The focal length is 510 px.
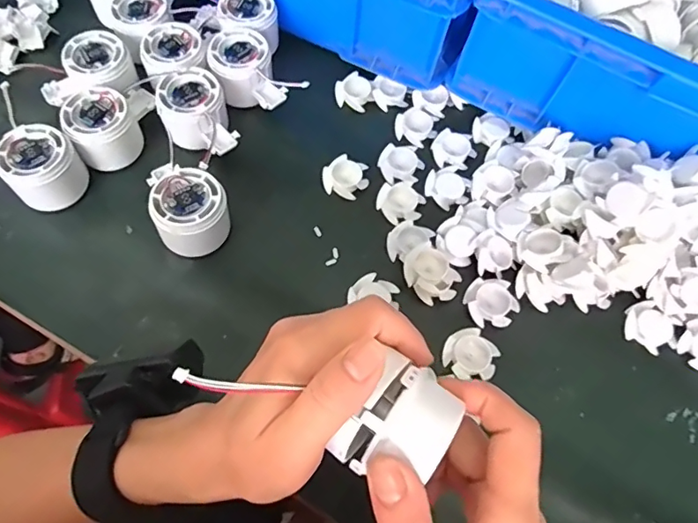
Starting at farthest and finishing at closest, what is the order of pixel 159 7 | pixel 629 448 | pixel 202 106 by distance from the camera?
pixel 159 7, pixel 202 106, pixel 629 448

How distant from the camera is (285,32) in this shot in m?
0.523

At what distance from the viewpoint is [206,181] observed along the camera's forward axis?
397 millimetres

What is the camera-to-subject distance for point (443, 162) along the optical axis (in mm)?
476

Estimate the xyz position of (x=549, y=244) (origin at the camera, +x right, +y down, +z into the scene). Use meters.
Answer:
(0.161, -0.015, 0.418)

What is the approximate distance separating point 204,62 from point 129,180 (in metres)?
0.128

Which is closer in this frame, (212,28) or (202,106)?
(202,106)

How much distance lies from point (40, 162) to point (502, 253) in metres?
0.387

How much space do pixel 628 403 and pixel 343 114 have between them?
35.0 cm

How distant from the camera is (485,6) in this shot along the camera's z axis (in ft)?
1.354

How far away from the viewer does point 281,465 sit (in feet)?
0.679

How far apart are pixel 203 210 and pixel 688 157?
1.295 ft

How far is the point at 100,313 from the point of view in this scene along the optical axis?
1.294 ft

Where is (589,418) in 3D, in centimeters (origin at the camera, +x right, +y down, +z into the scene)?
(17.9, 11.7, 39.2)

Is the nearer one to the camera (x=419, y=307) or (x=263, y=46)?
(x=419, y=307)

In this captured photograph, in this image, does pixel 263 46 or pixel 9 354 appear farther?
pixel 9 354

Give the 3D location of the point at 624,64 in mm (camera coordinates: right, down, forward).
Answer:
(208, -150, 390)

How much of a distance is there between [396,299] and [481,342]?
73 millimetres

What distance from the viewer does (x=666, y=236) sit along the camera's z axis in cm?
40.4

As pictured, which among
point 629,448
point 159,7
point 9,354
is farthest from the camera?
point 9,354

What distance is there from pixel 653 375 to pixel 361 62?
384 mm

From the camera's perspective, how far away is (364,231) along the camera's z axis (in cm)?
44.3

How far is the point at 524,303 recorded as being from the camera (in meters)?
0.426
